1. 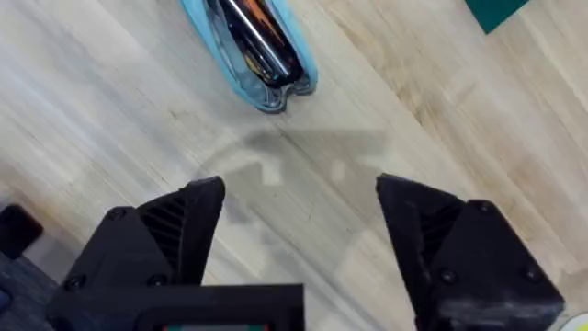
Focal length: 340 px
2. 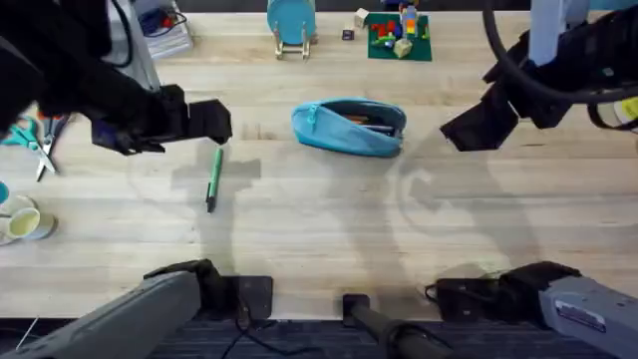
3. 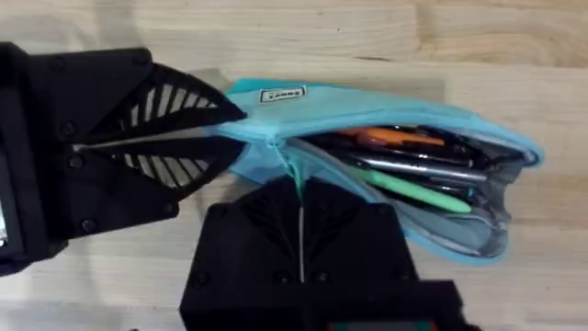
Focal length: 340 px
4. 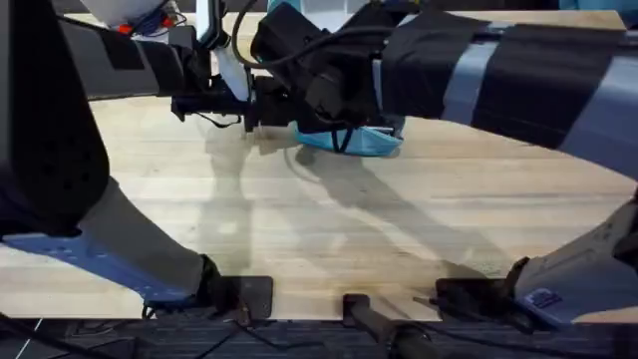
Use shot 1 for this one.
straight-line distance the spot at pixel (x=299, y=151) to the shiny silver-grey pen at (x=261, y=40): 5.3 inches
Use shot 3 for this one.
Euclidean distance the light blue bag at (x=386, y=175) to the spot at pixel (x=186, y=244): 7.1 inches
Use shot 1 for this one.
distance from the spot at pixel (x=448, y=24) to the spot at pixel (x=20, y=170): 20.7 inches
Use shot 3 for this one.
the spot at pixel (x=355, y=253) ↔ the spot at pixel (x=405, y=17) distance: 8.6 inches
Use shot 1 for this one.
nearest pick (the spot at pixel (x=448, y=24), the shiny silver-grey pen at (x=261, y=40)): the shiny silver-grey pen at (x=261, y=40)
